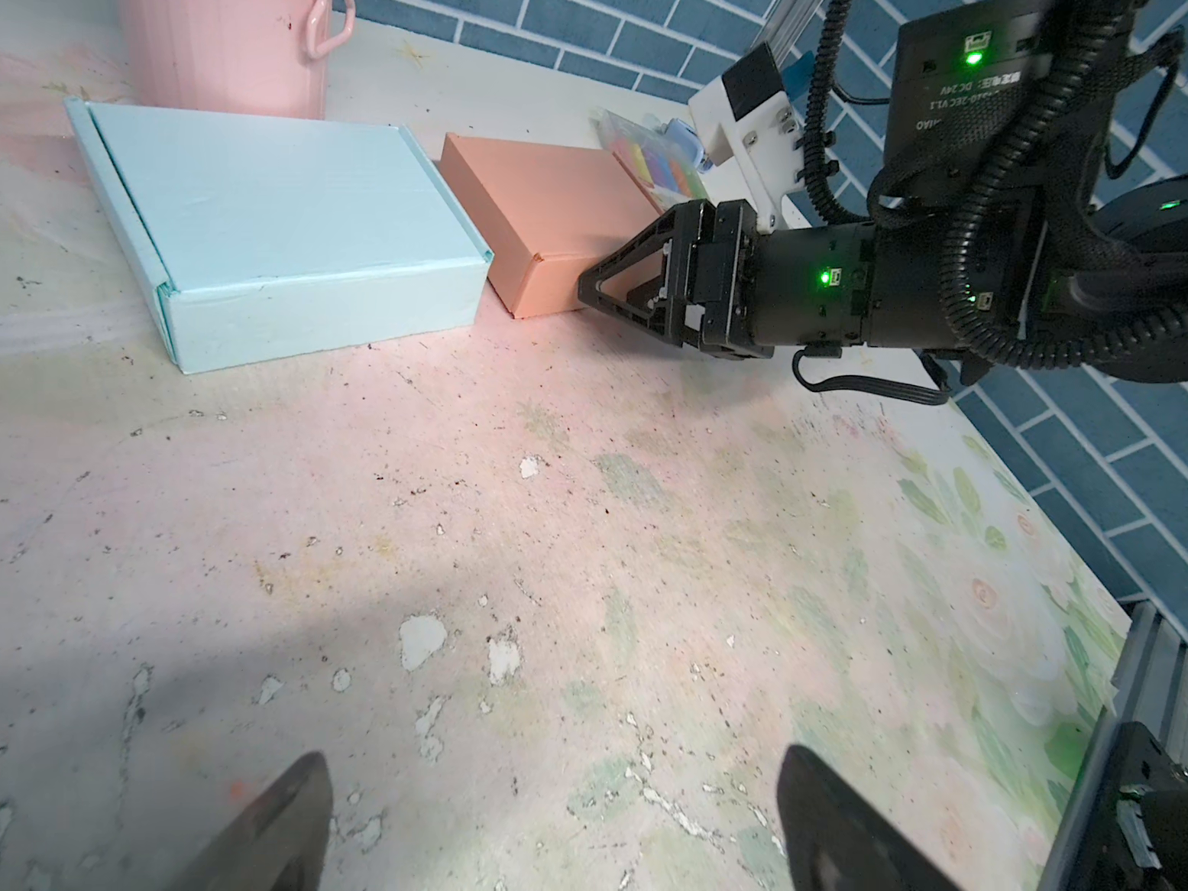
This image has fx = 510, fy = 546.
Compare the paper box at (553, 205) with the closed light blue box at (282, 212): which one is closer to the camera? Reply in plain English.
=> The closed light blue box, it seems.
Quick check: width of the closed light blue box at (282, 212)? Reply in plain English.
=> Just about 15.5 centimetres.
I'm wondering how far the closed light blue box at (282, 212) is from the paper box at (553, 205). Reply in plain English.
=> I'd say 16.5 centimetres.
